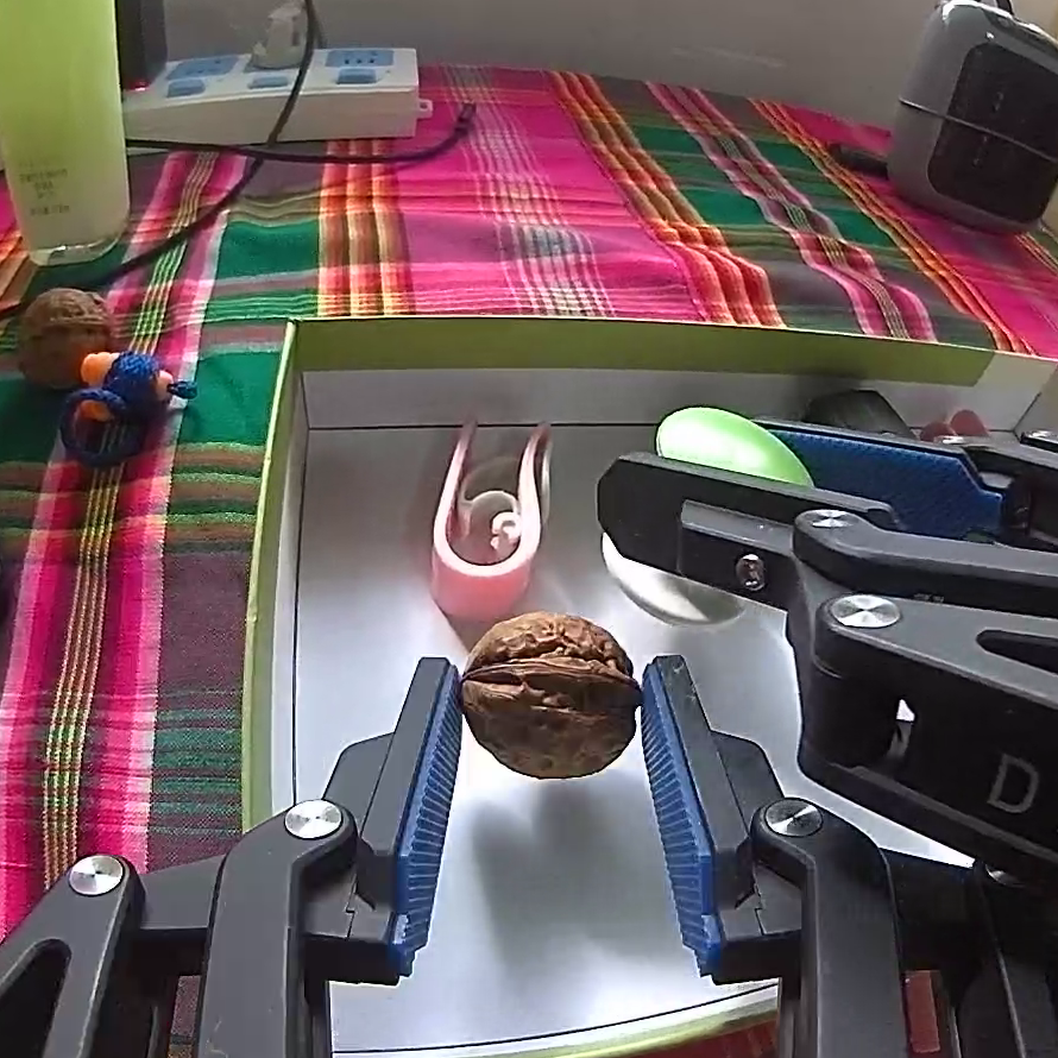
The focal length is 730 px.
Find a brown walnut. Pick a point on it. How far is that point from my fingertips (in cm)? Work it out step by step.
Where the fingertips would meet: pixel (547, 683), depth: about 13.1 cm
Brown walnut: pixel (552, 691), depth: about 11.1 cm
Ahead = object depth - fingertip depth = 11.1 - 13.1 = -2.0 cm
Right of the fingertips: about 0.1 cm
Down from the fingertips: about -0.4 cm
Total distance = sqrt(ahead^2 + right^2 + down^2) = sqrt((-2.0)^2 + 0.1^2 + (-0.4)^2) = 2.0 cm
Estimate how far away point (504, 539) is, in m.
0.15
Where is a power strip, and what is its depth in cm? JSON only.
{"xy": [215, 100], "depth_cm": 27.0}
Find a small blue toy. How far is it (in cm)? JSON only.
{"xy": [104, 417], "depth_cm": 16.5}
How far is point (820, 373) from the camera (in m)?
0.19
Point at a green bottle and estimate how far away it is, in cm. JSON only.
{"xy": [50, 52], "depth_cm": 16.2}
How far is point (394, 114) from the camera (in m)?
0.30
